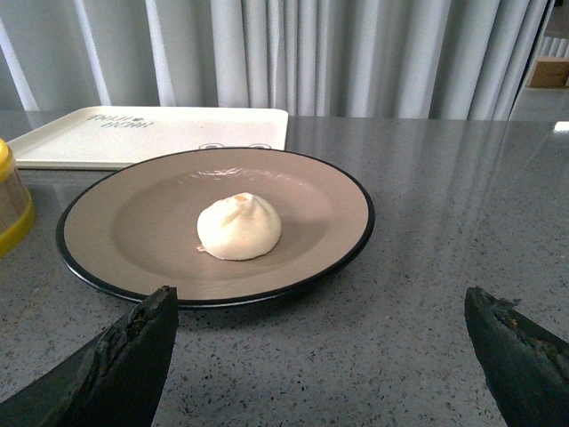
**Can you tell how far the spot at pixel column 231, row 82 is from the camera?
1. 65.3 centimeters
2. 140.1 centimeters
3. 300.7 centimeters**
1.

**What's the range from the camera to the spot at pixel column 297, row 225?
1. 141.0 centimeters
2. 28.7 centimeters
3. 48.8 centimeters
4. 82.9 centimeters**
2.

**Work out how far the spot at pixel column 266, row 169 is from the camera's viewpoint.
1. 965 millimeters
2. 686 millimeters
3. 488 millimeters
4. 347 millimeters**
4.

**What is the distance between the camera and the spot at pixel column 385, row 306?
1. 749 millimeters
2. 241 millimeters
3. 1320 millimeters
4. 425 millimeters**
2.

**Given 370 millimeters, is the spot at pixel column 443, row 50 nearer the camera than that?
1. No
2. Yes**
1.

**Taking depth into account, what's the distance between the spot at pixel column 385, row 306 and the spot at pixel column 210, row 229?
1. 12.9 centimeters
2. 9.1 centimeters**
1.

